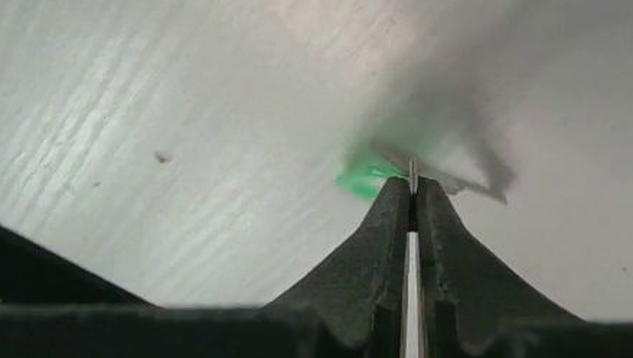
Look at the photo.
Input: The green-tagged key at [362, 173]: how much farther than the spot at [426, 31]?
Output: 3.6 centimeters
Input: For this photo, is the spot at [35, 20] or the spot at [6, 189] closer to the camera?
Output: the spot at [35, 20]
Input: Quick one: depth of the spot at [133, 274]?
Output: 25.0 centimeters
